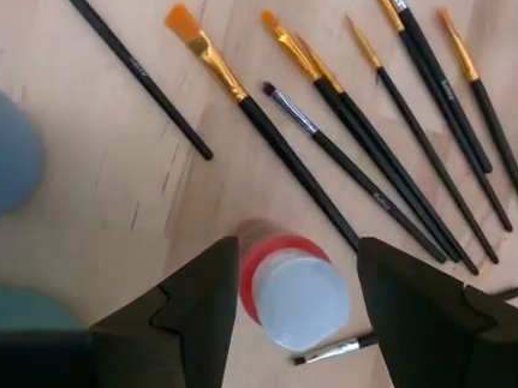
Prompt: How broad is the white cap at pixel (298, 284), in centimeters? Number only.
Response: 2.5

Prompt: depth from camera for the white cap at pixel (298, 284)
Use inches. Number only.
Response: 4.3

